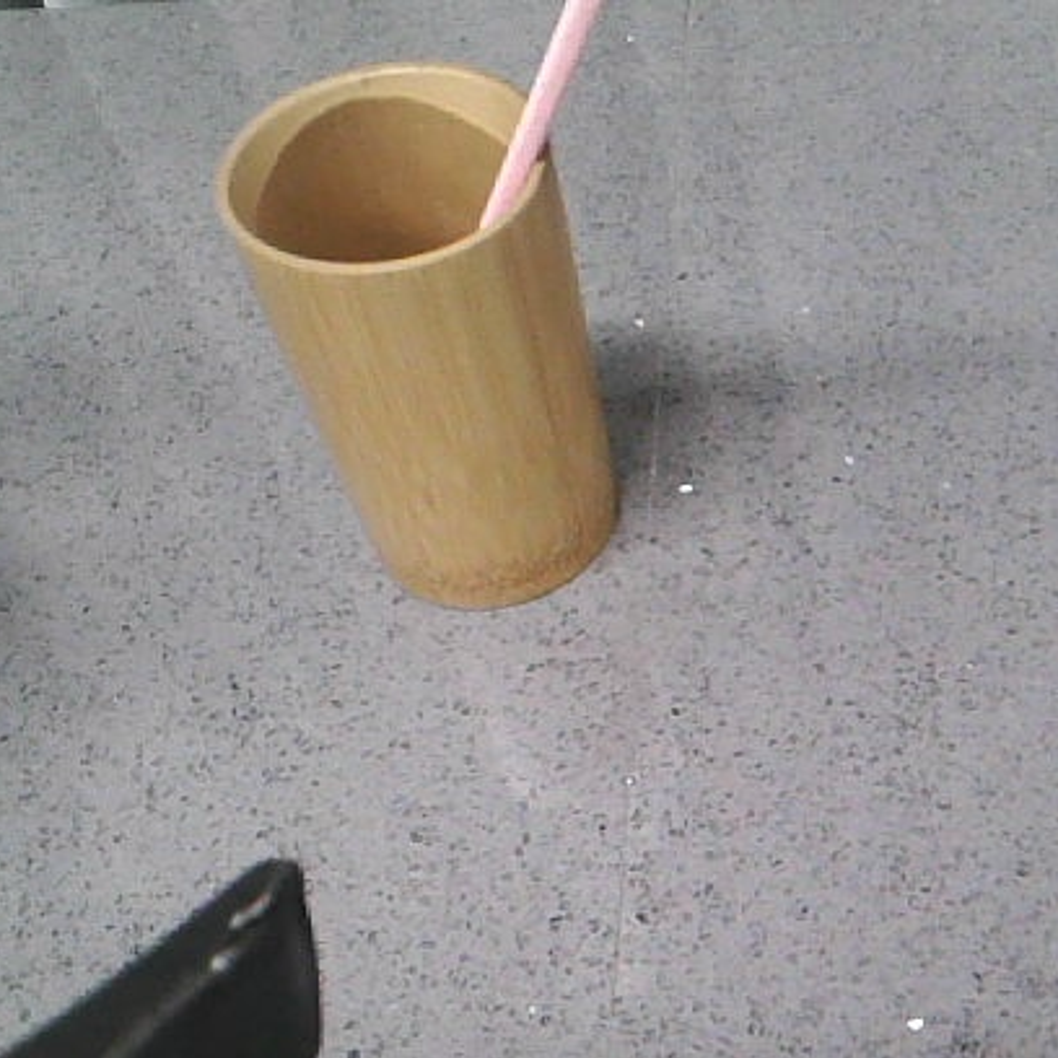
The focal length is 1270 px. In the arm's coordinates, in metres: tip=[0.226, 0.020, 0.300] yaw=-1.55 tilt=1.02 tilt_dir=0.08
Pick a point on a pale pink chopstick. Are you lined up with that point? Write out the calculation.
Pale pink chopstick: pixel (564, 45)
Spot straight below the gripper: below the image
Gap right in the image ~ -0.031 m
Gap up in the image ~ 0.215 m
Image right, in the arm's axes = (cos(yaw), sin(yaw)) = (cos(-1.55), sin(-1.55)) = (0.021, -1.000)
Image up, in the arm's axes = (-sin(yaw), cos(yaw)) = (1.000, 0.021)
Move = gap right * image right + gap up * image up = -0.031 * (0.021, -1.000) + 0.215 * (1.000, 0.021) = (0.214, 0.036) m
New position = tip + move = (0.226, 0.020) + (0.214, 0.036) = (0.440, 0.056) m
Length of the move = sqrt(0.214**2 + 0.036**2) = 0.217 m
Lined up (within 0.02 m)? 0.217 >= 0.02, so no
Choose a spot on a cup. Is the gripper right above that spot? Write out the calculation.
Cup: pixel (429, 335)
Spot straight below the gripper: below the image
Gap right in the image ~ -0.070 m
Gap up in the image ~ 0.181 m
Image right, in the arm's axes = (cos(yaw), sin(yaw)) = (cos(-1.55), sin(-1.55)) = (0.021, -1.000)
Image up, in the arm's axes = (-sin(yaw), cos(yaw)) = (1.000, 0.021)
Move = gap right * image right + gap up * image up = -0.070 * (0.021, -1.000) + 0.181 * (1.000, 0.021) = (0.180, 0.074) m
New position = tip + move = (0.226, 0.020) + (0.180, 0.074) = (0.406, 0.094) m
Length of the move = sqrt(0.180**2 + 0.074**2) = 0.195 m
Lined up (within 0.02 m)? 0.195 >= 0.02, so no
